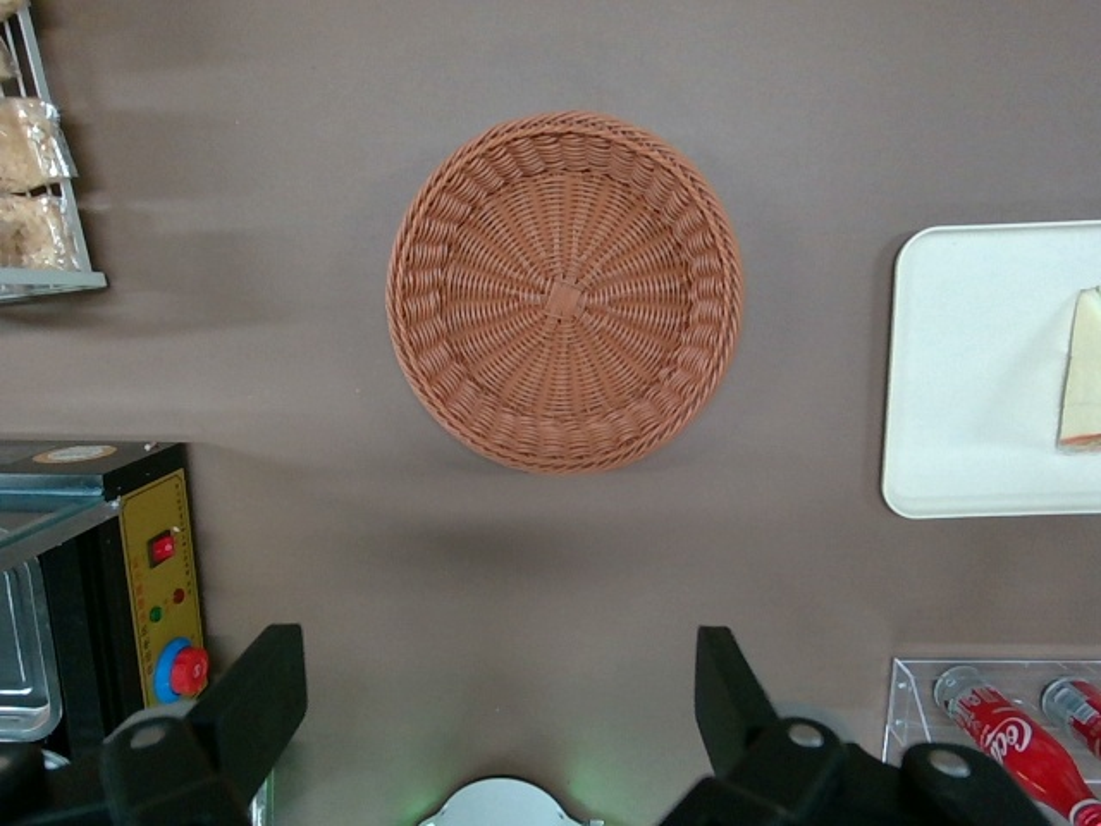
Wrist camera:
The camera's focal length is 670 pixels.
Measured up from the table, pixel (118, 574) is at 116 millimeters.
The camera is 613 millimeters above the table.
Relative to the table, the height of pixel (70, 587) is 135 millimeters.
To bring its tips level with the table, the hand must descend 464 millimeters.
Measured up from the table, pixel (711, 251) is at 48 millimeters.
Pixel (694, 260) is 29 millimeters above the table.
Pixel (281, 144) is 0 millimeters above the table.
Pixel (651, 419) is 39 millimeters above the table.
